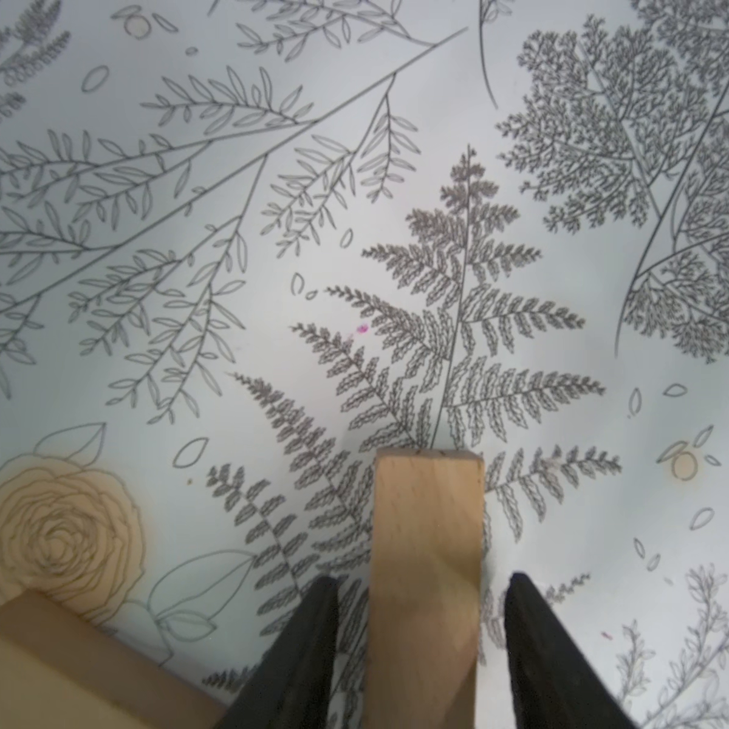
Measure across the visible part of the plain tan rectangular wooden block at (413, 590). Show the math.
Actual span ≈ 2.4 cm
Edge pixels: (370, 588), (479, 593)
Span in pixels = √((479 − 370)² + (593 − 588)²) = 109 px
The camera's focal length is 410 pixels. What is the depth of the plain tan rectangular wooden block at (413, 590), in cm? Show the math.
Distance from the camera = focal length × actual span / span in pixels = 410 × 2.4 / 109 = 9.0 cm
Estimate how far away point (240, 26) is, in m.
0.106
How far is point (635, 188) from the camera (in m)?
0.116
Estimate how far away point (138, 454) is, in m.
0.097
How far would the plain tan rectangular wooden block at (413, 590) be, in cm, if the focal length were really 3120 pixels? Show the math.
Distance from the camera = focal length × actual span / span in pixels = 3120 × 2.4 / 109 = 68.7 cm
